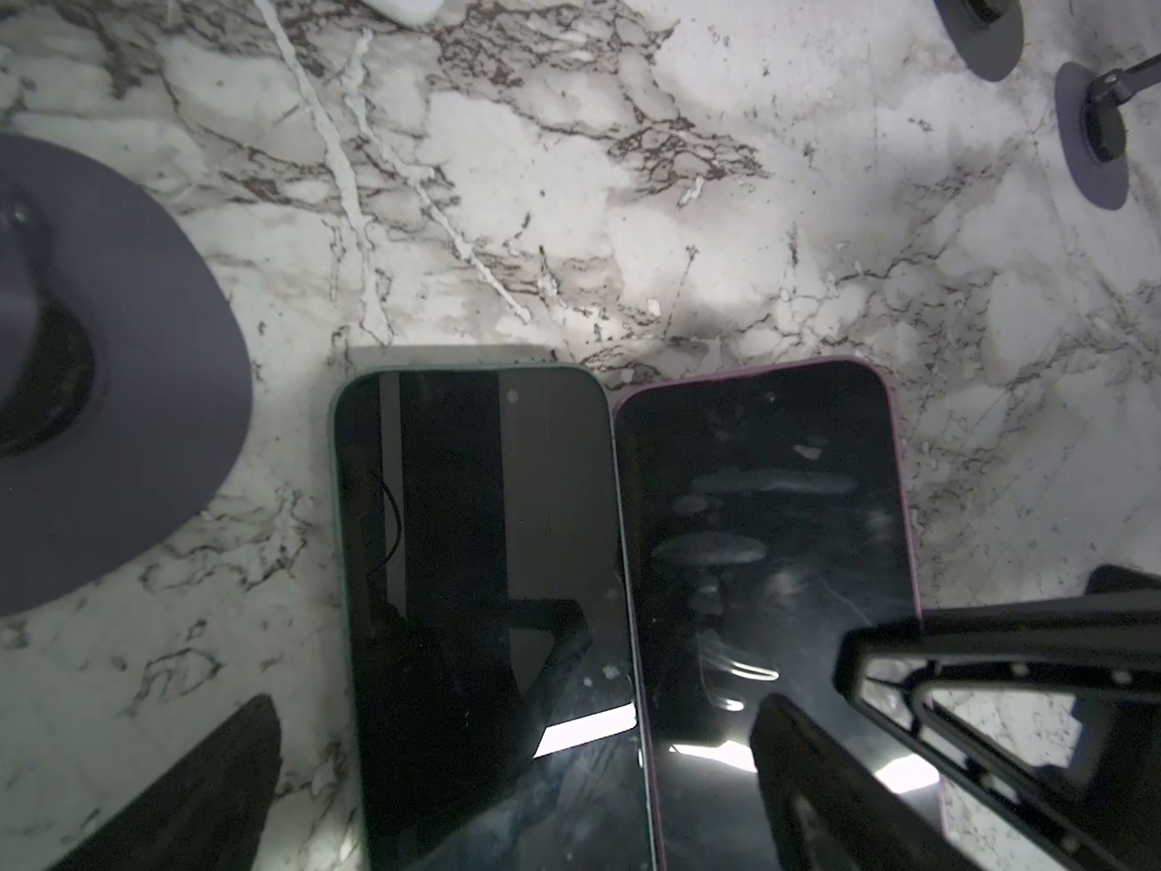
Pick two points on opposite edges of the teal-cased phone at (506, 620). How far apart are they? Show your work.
Actual span ≈ 6.9 cm
Opposite edges: (347, 635), (626, 610)
Apparent span = √((626 − 347)² + (635 − 610)²) = 280 px
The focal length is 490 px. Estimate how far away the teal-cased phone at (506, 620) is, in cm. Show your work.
Distance from the camera = focal length × actual span / apparent span = 490 × 6.9 / 280 = 12.1 cm
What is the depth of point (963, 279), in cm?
22.2
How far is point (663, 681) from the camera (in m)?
0.130
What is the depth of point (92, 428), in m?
0.095
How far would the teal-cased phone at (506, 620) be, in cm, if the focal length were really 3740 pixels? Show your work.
Distance from the camera = focal length × actual span / apparent span = 3740 × 6.9 / 280 = 92.2 cm
